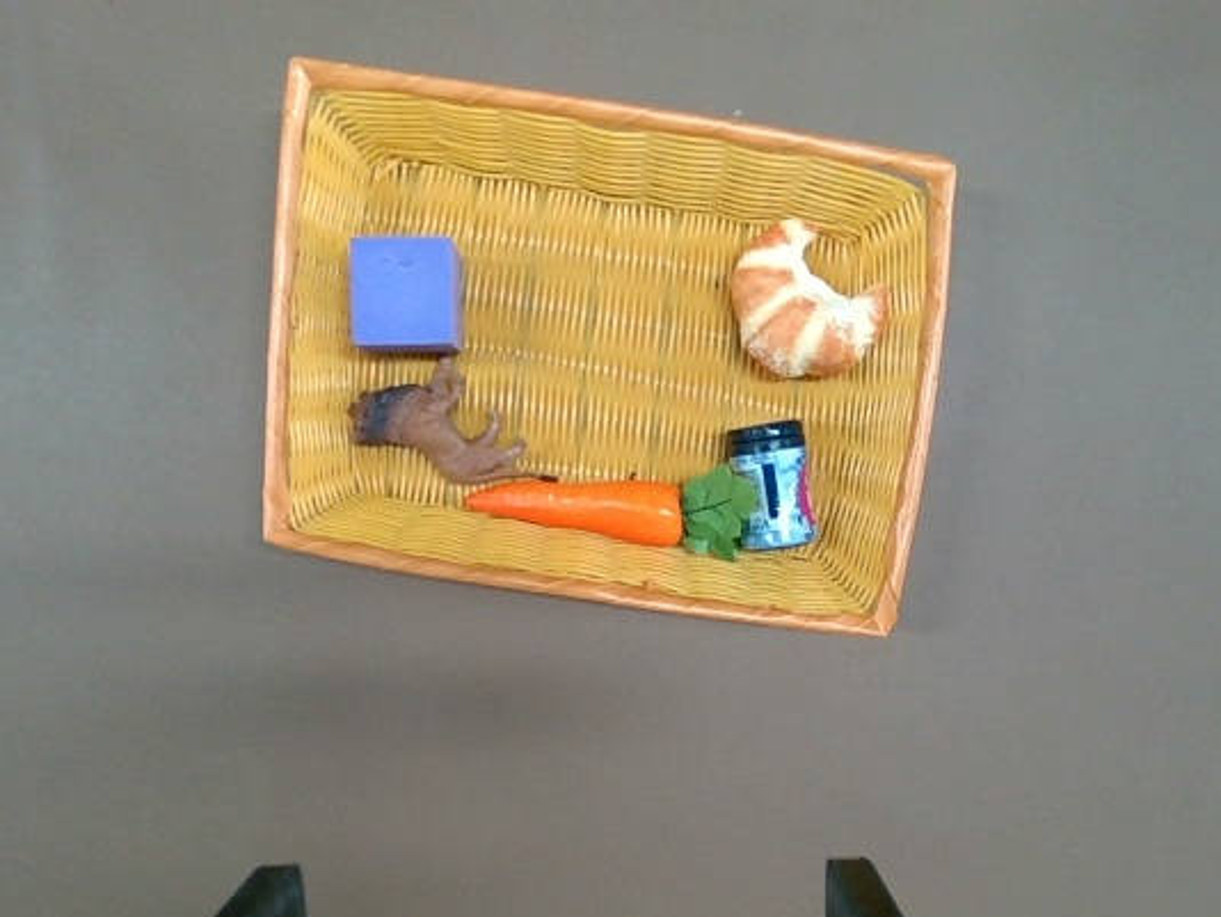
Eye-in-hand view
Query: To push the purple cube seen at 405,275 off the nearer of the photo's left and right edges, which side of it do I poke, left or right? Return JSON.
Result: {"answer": "right"}
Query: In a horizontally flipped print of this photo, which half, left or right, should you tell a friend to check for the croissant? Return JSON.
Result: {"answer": "left"}
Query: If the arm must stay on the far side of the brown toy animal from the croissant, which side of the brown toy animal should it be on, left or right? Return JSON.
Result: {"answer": "left"}
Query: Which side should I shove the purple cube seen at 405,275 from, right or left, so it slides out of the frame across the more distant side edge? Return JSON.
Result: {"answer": "left"}
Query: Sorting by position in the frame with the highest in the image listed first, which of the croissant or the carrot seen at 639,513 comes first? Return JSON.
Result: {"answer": "the croissant"}
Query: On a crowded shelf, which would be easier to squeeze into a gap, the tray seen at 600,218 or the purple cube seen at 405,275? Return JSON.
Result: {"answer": "the purple cube"}
